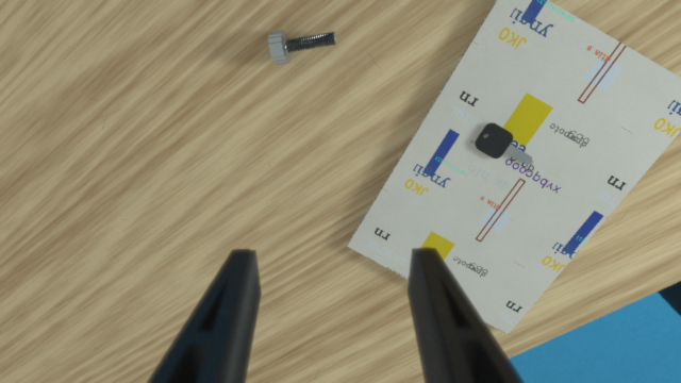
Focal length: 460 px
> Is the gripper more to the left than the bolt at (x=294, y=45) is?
nope
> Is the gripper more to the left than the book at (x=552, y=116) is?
yep
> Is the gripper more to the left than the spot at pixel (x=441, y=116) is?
yep
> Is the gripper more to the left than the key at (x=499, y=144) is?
yep
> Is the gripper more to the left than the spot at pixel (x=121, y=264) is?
nope
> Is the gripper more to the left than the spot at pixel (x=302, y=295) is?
nope
